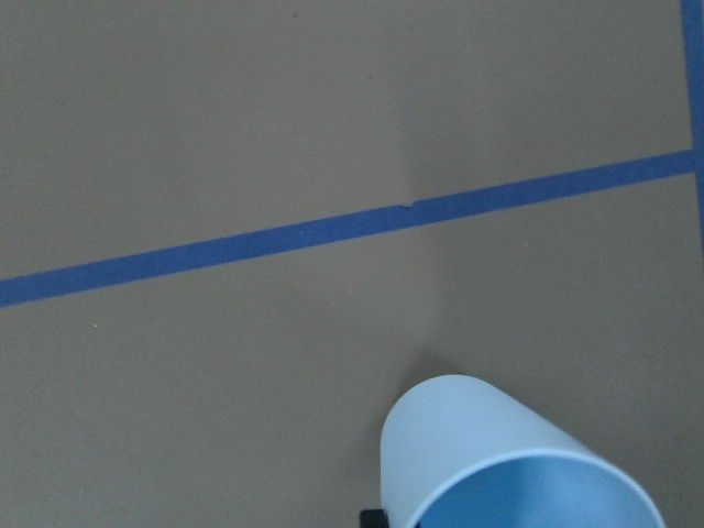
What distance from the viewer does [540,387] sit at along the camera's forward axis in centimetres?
22.4

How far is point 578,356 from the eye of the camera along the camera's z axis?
225mm

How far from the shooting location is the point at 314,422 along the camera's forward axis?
0.212 metres

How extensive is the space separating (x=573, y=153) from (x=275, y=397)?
0.525 ft

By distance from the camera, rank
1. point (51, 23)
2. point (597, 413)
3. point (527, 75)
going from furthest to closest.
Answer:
point (597, 413) → point (527, 75) → point (51, 23)

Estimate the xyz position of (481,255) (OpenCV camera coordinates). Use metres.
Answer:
(0.054, -0.004, 0.214)

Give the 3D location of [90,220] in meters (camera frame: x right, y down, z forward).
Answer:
(-0.098, -0.017, 0.192)

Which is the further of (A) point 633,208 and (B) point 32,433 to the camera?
(A) point 633,208

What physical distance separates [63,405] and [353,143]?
0.153 meters

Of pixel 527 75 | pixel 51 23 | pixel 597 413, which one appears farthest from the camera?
pixel 597 413

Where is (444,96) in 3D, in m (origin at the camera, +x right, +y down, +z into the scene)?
(0.037, -0.068, 0.204)

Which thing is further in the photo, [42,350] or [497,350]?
[497,350]

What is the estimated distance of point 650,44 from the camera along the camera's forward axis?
0.700ft

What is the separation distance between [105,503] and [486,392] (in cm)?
16.0

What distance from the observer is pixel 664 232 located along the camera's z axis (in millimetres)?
223

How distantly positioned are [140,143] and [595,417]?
224 millimetres

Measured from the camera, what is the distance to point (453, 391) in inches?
7.89

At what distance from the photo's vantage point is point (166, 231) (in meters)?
0.196

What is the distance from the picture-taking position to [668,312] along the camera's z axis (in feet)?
0.748

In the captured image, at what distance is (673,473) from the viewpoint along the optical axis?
9.33 inches

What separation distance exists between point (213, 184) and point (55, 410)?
4.25 inches

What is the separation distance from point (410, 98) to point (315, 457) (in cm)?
15.2

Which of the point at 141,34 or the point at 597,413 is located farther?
the point at 597,413
